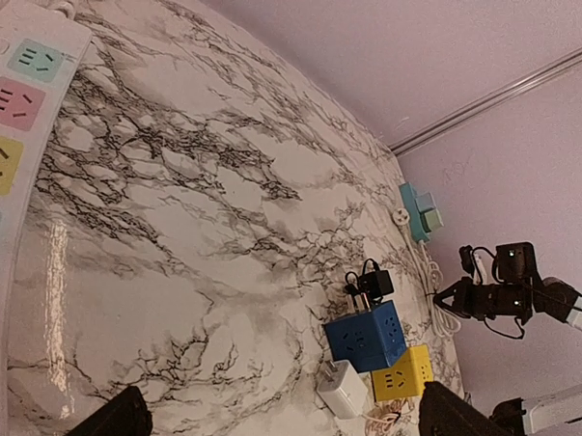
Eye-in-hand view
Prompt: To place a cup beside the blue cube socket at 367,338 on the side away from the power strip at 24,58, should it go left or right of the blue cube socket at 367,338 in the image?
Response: right

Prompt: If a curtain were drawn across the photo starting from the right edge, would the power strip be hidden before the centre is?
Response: no

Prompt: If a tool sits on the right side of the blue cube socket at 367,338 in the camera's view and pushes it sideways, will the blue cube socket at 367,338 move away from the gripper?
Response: no

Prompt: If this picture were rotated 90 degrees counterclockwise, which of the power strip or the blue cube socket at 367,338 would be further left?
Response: the power strip

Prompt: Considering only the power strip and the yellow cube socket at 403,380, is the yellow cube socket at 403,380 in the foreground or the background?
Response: the background

